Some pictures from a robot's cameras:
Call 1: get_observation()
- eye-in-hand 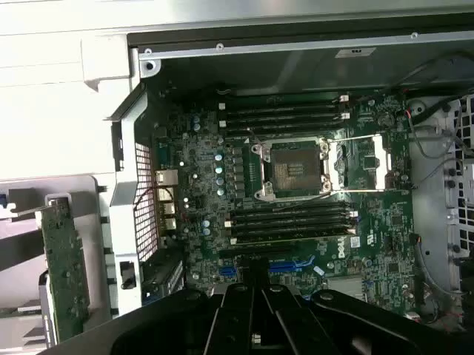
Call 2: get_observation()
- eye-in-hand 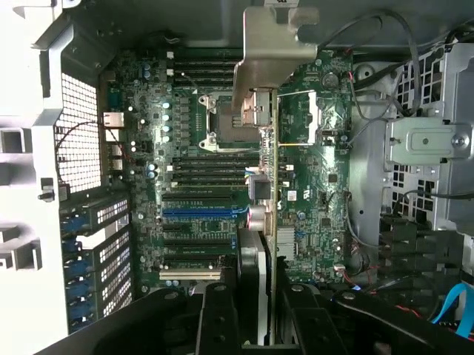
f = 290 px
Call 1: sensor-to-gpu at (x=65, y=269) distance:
31.1 centimetres.
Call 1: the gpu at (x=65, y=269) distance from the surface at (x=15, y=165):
16.1 centimetres.
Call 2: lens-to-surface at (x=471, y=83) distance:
30.1 centimetres.
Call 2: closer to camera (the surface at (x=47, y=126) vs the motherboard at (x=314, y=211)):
The surface at (x=47, y=126).
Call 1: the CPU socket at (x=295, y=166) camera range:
35.3 centimetres.
